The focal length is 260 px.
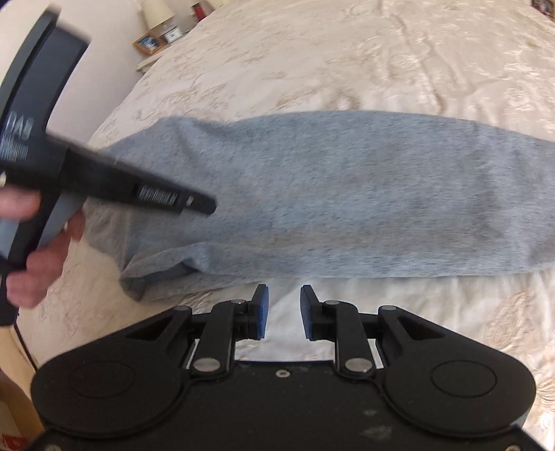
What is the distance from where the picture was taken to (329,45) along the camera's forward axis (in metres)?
0.401

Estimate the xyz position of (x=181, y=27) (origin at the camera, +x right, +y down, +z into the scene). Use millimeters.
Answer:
(-729, -1441, 1323)

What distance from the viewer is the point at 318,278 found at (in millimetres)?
194

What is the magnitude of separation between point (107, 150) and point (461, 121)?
557mm

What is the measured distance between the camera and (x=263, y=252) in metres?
0.211

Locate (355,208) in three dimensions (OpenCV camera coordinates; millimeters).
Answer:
(60, -18, 212)

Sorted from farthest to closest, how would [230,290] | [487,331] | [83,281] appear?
[83,281], [230,290], [487,331]

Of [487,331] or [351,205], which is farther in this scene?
[351,205]

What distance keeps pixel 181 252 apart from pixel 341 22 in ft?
2.050

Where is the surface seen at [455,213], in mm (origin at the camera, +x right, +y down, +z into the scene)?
(143, -15, 182)

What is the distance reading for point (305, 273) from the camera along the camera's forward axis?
0.648 feet

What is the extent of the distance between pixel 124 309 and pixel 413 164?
1.085ft

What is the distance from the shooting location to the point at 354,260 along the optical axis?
0.188 meters

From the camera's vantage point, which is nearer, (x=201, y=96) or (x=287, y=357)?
(x=287, y=357)

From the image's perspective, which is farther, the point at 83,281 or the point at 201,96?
the point at 201,96

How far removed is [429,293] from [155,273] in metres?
0.242

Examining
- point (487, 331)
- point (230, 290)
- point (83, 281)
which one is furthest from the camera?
point (83, 281)

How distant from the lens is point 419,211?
0.634 ft

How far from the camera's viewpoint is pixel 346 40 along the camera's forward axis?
1.312 ft

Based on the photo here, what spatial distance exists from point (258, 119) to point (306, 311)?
0.845 feet

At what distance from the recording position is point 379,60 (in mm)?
329

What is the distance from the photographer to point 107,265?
0.916 ft

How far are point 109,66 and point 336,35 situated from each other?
1577 millimetres
